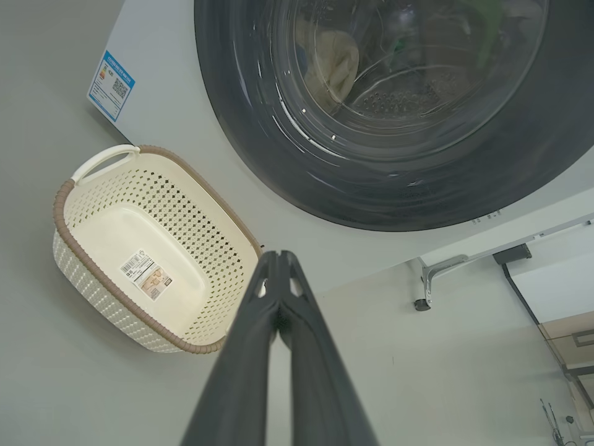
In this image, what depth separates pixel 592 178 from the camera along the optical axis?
0.37 m

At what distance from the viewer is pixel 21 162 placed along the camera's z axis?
0.43m

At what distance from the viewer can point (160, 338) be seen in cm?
34.7

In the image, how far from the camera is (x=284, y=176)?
0.45m

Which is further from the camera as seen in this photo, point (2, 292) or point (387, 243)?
point (387, 243)

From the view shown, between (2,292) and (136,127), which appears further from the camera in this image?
(136,127)

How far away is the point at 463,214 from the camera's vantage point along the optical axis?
16.02 inches

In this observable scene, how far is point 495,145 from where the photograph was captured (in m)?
0.36

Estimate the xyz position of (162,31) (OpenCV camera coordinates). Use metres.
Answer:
(-0.197, -0.281, 0.415)

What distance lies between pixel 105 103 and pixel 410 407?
1.10 metres

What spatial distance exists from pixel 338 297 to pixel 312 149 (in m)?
0.55

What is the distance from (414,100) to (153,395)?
56.6 cm

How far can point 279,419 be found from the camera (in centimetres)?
55.6

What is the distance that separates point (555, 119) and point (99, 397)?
65.4 cm

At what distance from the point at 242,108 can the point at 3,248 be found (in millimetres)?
380

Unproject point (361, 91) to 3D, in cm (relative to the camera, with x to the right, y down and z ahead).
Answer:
(9.2, -18.7, 43.1)

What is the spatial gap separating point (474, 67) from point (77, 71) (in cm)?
69.7

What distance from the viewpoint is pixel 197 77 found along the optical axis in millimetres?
439

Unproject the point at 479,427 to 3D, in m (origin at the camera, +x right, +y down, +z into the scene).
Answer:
(0.718, 0.804, 1.203)

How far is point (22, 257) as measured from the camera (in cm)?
38.3
